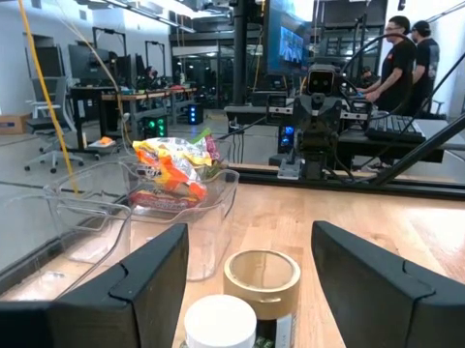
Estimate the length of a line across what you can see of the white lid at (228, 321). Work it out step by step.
Physical size ≈ 4.3 cm
Endpoints: (184, 321), (256, 321)
Apparent size = 256 - 184 = 72 px
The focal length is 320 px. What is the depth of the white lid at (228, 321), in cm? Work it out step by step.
Distance = focal length * physical size / apparent size = 320 * 4.3 / 72 = 19.1 cm
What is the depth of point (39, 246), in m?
0.455
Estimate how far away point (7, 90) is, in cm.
554.1
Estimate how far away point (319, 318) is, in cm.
34.0
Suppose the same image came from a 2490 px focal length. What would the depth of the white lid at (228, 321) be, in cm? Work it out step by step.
Distance = focal length * physical size / apparent size = 2490 * 4.3 / 72 = 148.7 cm
